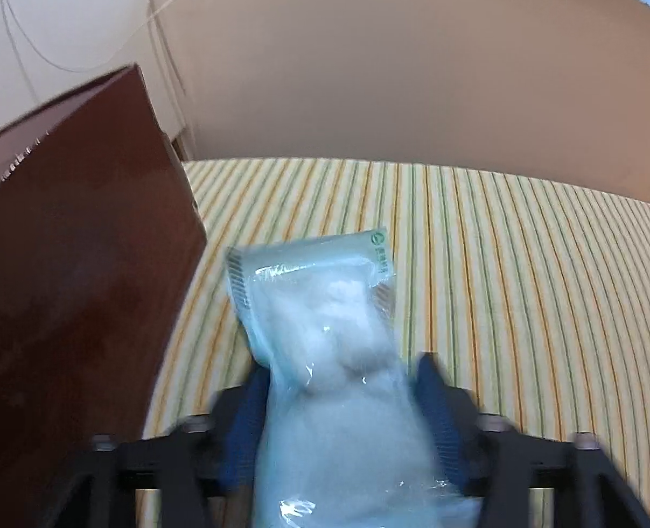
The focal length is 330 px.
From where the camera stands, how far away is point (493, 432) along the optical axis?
0.066 meters

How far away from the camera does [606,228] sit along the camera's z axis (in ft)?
0.548

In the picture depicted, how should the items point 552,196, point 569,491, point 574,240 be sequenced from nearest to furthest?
point 569,491
point 574,240
point 552,196

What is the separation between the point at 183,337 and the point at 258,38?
0.469 metres

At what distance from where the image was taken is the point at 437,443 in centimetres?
7.9

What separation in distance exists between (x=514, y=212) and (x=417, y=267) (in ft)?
0.275

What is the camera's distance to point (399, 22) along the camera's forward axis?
366mm

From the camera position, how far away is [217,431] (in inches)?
2.88

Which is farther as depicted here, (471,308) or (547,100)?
(547,100)

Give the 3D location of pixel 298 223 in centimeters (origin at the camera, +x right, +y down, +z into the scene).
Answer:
(-1.5, -2.3, 18.6)

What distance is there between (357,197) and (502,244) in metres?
0.091

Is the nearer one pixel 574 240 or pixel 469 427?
pixel 469 427

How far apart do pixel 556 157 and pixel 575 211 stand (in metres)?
0.389

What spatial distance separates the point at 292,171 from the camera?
22.0cm

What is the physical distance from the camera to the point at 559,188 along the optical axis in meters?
0.198

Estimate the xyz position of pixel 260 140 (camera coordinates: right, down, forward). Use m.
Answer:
(-0.120, -0.226, 0.567)

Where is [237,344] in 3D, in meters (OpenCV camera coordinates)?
(-0.039, 0.035, 0.140)

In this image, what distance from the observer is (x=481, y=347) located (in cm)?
13.0

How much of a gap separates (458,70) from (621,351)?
43.9cm

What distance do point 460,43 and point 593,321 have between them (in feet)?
1.386

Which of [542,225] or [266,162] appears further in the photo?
[266,162]

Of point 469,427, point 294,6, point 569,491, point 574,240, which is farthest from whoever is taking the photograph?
point 294,6

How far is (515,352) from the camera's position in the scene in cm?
12.7
